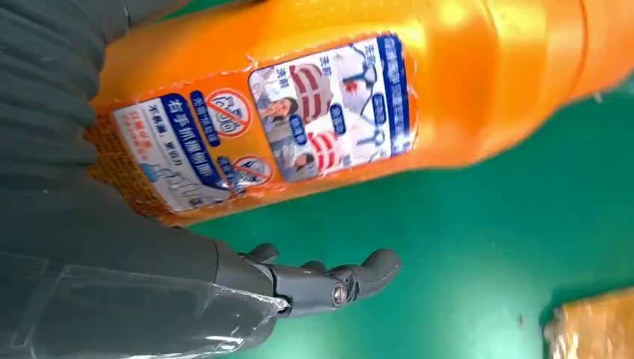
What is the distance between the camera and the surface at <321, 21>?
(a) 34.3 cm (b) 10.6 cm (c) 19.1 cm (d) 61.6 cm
b
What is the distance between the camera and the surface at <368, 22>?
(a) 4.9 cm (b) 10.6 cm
b
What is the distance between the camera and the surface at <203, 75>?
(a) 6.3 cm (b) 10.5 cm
b
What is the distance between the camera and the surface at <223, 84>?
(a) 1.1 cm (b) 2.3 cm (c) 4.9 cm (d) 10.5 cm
d
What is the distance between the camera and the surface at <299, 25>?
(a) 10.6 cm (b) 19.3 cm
a
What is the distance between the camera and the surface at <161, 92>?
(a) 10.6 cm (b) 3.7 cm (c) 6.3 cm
a
